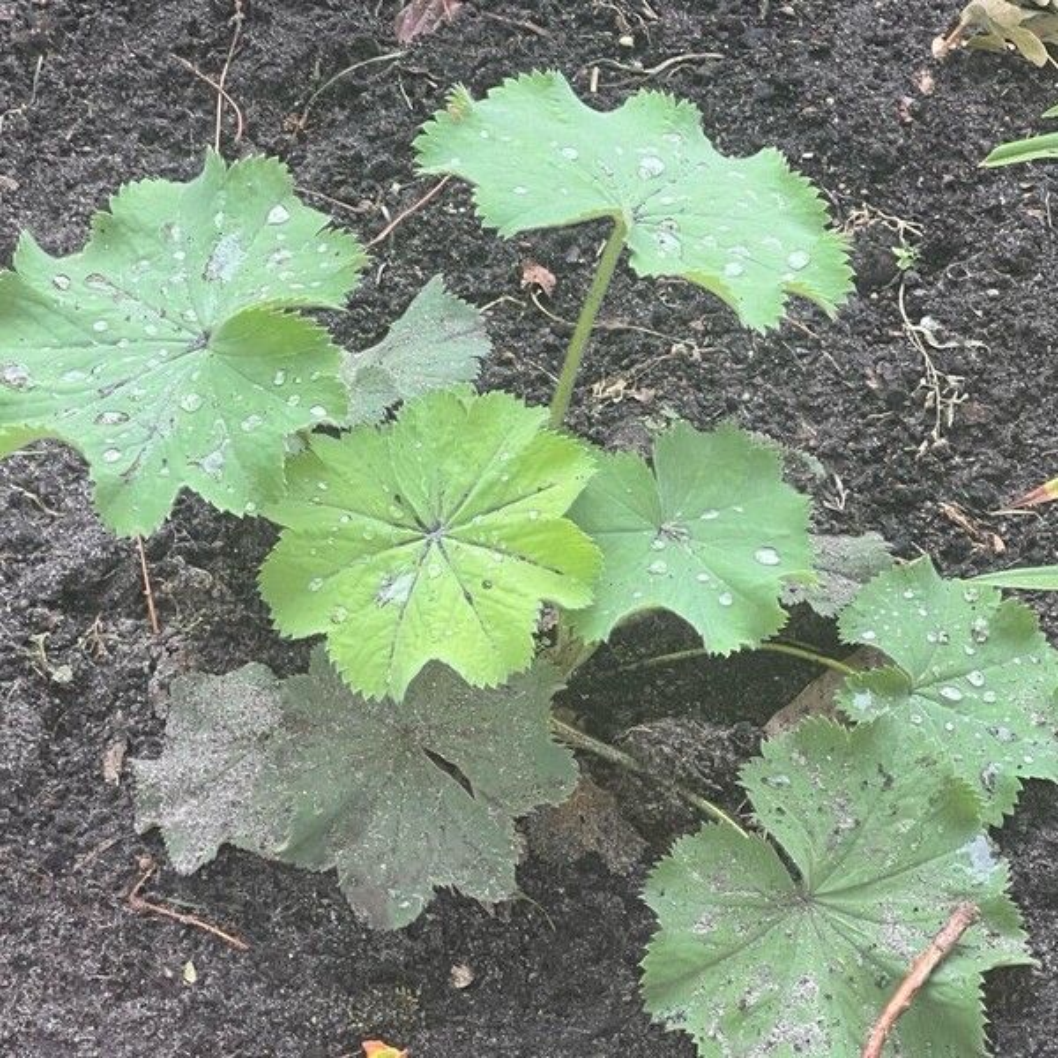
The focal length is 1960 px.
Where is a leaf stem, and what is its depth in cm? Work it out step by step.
Location: (762, 648)
Edges: (616, 670), (857, 669)
Apparent size = √((857 - 616)² + (670 - 669)²) = 241 px
True size ≈ 6.9 cm
Distance = focal length · true size / apparent size = 1960 · 6.9 / 241 = 56.1 cm
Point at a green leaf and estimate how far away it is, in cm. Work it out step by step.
Location: (358, 780)
Edges: (133, 766), (570, 787)
Apparent size = √((570 - 133)² + (787 - 766)²) = 438 px
True size ≈ 11.2 cm
Distance = focal length · true size / apparent size = 1960 · 11.2 / 438 = 50.1 cm
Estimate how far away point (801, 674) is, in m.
0.567
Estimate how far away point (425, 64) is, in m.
0.654
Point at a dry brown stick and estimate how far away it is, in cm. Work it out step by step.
Location: (171, 914)
Edges: (133, 886), (247, 951)
Apparent size = √((247 - 133)² + (951 - 886)²) = 131 px
True size ≈ 3.6 cm
Distance = focal length · true size / apparent size = 1960 · 3.6 / 131 = 53.9 cm
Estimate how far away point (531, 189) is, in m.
0.486
